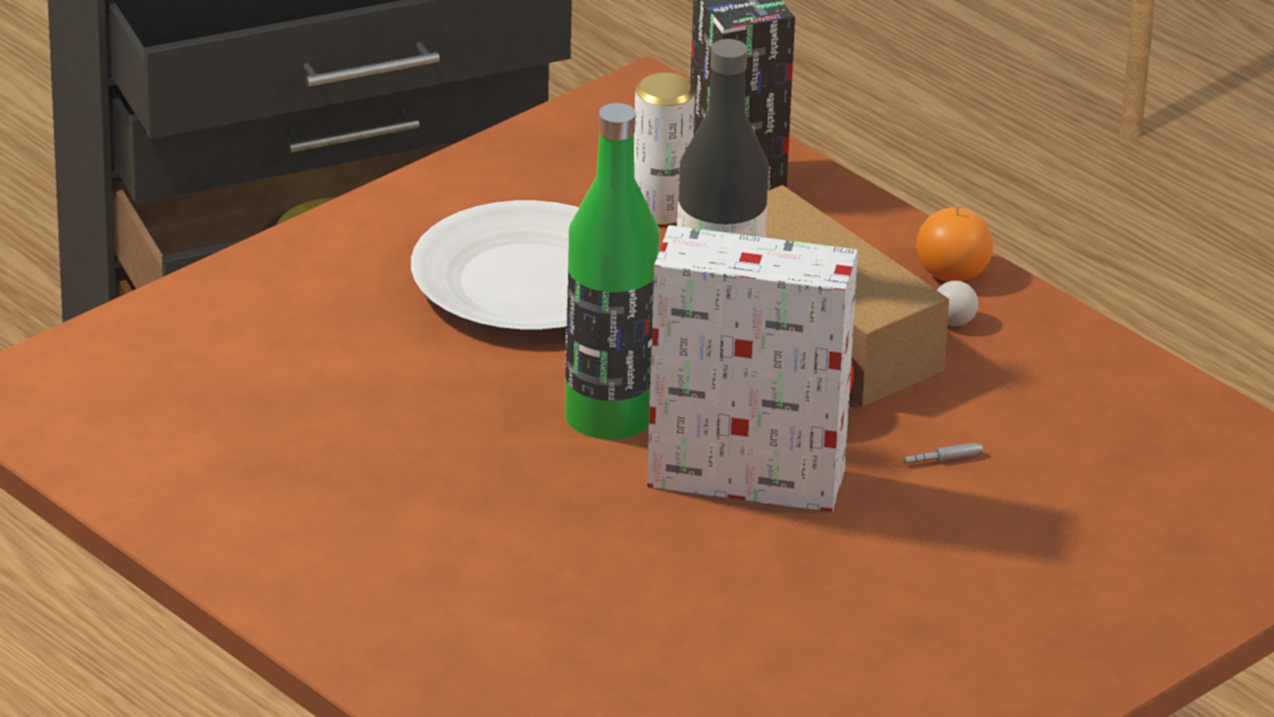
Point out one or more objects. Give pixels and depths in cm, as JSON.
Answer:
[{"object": "plate", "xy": [499, 264], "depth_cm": 447.6}, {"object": "box", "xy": [751, 368], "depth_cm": 412.0}]

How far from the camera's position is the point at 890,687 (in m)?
3.991

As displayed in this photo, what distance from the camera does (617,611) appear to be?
13.332 ft

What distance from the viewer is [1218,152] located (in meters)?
6.355

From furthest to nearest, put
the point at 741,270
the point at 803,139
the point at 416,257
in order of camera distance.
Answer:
the point at 803,139 → the point at 416,257 → the point at 741,270

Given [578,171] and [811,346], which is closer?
[811,346]

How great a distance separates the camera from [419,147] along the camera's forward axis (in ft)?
18.427

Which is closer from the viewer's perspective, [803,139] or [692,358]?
[692,358]

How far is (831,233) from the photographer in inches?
173.13

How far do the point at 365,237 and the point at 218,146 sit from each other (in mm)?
1027

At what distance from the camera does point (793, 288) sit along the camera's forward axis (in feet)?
13.349

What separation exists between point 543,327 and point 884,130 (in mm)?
2071

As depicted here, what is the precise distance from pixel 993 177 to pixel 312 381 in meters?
2.111

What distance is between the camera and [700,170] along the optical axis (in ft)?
13.951

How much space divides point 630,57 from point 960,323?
2156 mm

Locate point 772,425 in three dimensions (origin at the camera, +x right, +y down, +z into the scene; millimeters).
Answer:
(111, 55, 4147)

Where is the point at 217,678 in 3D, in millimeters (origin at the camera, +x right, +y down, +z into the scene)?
(-450, 344, 5411)

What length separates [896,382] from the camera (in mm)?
4326
